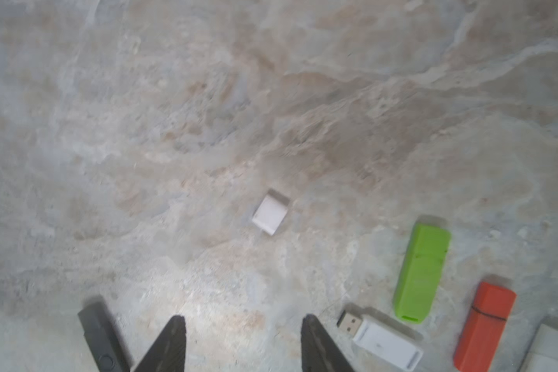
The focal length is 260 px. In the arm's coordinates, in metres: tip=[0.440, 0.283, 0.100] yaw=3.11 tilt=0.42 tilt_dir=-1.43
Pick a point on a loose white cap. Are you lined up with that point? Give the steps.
Loose white cap: pixel (270, 215)
Spot straight below the gripper: (253, 251)
Offset right in the picture ≈ 0.011 m
Offset up in the picture ≈ 0.023 m
Picture right, in the arm's axes = (cos(yaw), sin(yaw)) = (cos(3.11), sin(3.11)) = (-1.000, 0.032)
Picture up, in the arm's axes = (-sin(yaw), cos(yaw)) = (-0.032, -1.000)
Move = offset right · picture right + offset up · picture up = 0.011 · (-1.000, 0.032) + 0.023 · (-0.032, -1.000) = (-0.012, -0.023) m
Target = tip + move = (0.440, 0.283) + (-0.012, -0.023) = (0.428, 0.260) m
Length of the move = √((-0.012)² + (-0.023)²) = 0.026 m
Lined up (within 0.02 m)? 0.026 ≥ 0.02, so no
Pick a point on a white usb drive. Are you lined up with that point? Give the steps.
White usb drive: pixel (381, 341)
Spot straight below the gripper: (253, 251)
Offset right in the picture ≈ 0.086 m
Offset up in the picture ≈ -0.053 m
Picture right, in the arm's axes = (cos(yaw), sin(yaw)) = (cos(3.11), sin(3.11)) = (-1.000, 0.032)
Picture up, in the arm's axes = (-sin(yaw), cos(yaw)) = (-0.032, -1.000)
Move = offset right · picture right + offset up · picture up = 0.086 · (-1.000, 0.032) + (-0.053) · (-0.032, -1.000) = (-0.084, 0.056) m
Target = tip + move = (0.440, 0.283) + (-0.084, 0.056) = (0.356, 0.339) m
Length of the move = √((-0.084)² + 0.056²) = 0.101 m
Lined up (within 0.02 m)? 0.101 ≥ 0.02, so no
